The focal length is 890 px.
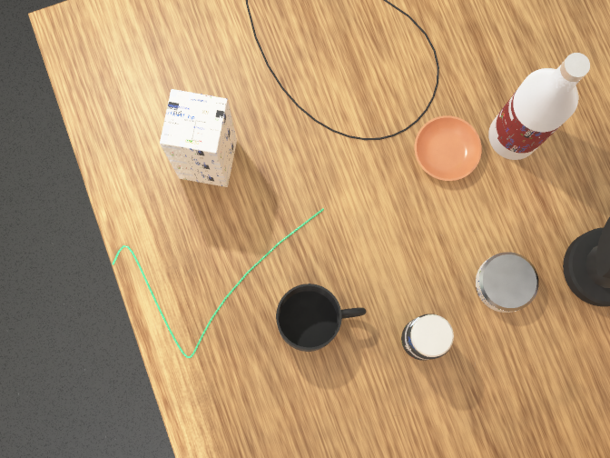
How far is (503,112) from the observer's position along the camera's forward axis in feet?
4.098

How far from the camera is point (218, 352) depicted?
1.278 meters

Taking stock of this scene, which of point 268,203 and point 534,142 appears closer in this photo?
point 534,142

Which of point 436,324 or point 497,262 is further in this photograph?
point 497,262

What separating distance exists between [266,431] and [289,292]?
208 millimetres

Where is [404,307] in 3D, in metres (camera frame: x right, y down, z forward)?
(0.145, 0.114, 1.293)

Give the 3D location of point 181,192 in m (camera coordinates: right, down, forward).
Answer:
(-0.185, -0.055, 1.317)

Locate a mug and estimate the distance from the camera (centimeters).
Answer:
[310, 317], 128.4 centimeters

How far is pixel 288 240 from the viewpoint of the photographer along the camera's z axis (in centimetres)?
130.7

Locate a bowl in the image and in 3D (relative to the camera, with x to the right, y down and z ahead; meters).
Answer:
(447, 148), at (0.214, -0.120, 1.330)

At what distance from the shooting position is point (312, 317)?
4.214ft

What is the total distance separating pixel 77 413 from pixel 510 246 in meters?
1.124

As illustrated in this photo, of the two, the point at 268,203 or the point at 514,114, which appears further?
the point at 268,203

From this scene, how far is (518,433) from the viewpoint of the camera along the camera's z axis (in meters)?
1.265

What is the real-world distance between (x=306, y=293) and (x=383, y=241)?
0.138m

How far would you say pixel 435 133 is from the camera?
1332mm

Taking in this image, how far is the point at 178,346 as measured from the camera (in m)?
1.276

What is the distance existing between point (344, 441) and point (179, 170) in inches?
17.75

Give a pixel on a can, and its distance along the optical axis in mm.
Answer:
(506, 282), 1266 mm

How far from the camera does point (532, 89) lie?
1.133 meters
